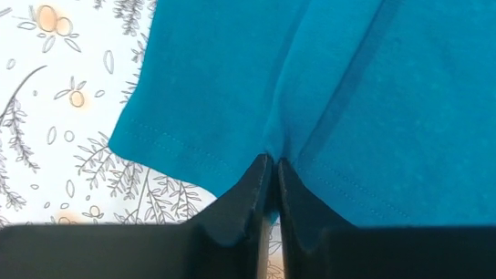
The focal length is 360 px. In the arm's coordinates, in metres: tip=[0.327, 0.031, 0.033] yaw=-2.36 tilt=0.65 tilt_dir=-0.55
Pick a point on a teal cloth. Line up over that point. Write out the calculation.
Teal cloth: pixel (381, 43)
Where the gripper would land: (278, 153)
Gap right in the image ≈ 0.042 m
Gap up in the image ≈ 0.049 m
Image right, in the arm's axes = (cos(yaw), sin(yaw)) = (cos(-2.36), sin(-2.36)) = (-0.710, -0.704)
Image up, in the arm's axes = (-sin(yaw), cos(yaw)) = (0.704, -0.710)
Move = gap right · image right + gap up · image up = 0.042 · (-0.710, -0.704) + 0.049 · (0.704, -0.710) = (0.005, -0.064) m
Goal = tip + move = (0.327, 0.031) + (0.005, -0.064) = (0.332, -0.033) m
Length of the move = √(0.005² + (-0.064)²) = 0.064 m
Lined up before moving (within 0.02 m)? 0.064 ≥ 0.02, so no
